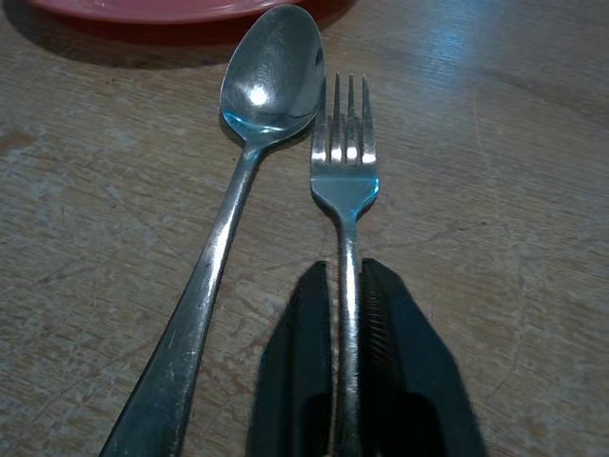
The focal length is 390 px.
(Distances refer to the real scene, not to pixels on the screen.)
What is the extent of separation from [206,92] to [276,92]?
0.036m

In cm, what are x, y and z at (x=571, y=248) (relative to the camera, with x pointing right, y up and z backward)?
(8.3, -0.8, -12.0)

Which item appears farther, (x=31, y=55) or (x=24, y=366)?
(x=31, y=55)

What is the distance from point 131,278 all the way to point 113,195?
33mm

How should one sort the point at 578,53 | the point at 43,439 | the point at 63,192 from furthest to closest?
the point at 578,53 → the point at 63,192 → the point at 43,439

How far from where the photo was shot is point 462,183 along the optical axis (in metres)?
0.133

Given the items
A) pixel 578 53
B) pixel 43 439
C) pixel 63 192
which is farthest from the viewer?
pixel 578 53

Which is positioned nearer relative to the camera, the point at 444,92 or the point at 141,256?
the point at 141,256

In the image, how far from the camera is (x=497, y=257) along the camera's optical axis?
0.387 ft

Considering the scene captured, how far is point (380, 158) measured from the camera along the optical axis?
141mm

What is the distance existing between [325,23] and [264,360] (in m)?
0.171

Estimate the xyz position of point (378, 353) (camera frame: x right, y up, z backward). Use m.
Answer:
(0.014, -0.026, -0.076)

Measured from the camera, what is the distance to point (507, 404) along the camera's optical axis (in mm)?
95

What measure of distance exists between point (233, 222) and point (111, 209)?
39 mm

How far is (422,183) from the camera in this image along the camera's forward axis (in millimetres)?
134

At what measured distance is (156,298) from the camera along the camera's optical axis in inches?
4.10

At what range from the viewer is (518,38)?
0.613 ft

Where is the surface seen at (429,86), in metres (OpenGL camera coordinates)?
(0.053, 0.058, -0.165)

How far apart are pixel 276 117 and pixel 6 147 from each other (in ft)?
0.323

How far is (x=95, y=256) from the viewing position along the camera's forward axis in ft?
0.369

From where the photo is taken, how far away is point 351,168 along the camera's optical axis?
129 mm

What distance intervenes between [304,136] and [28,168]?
96mm

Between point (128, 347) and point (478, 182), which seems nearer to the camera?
point (128, 347)
